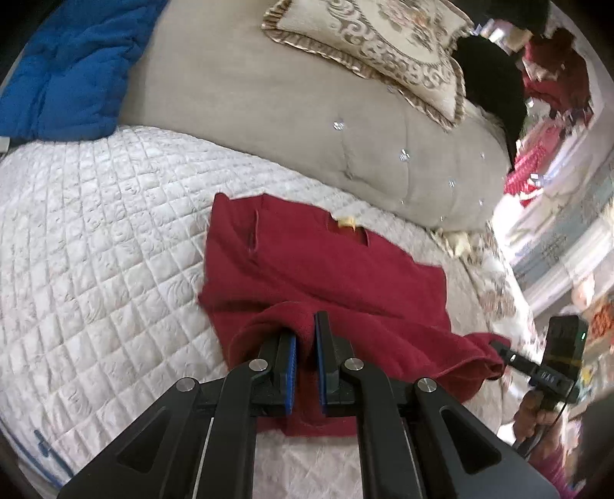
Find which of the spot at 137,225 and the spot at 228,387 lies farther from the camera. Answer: The spot at 137,225
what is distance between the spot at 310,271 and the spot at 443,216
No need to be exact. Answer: 50 cm
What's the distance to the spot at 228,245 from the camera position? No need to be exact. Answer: 24 cm
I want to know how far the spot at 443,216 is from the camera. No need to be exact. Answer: 58 cm
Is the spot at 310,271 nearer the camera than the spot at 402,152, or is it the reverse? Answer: The spot at 310,271
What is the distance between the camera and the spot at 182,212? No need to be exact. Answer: 27 cm
